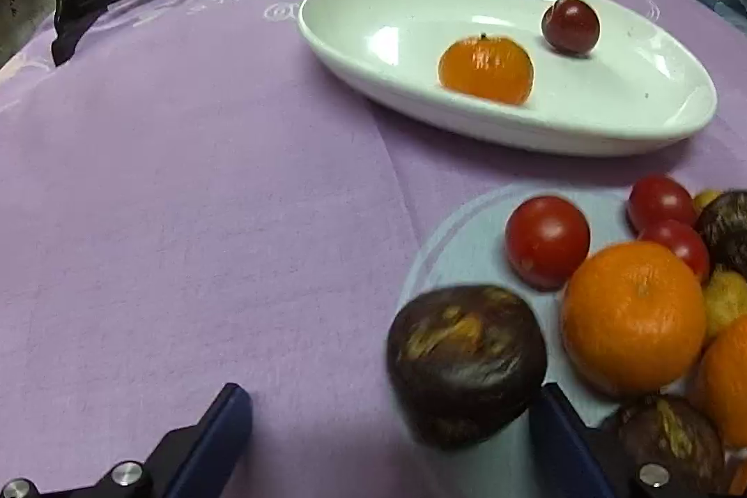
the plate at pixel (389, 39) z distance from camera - 9.5 inches
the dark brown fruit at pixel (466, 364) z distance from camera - 4.0 inches
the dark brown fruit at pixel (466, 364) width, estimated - 1.6 inches
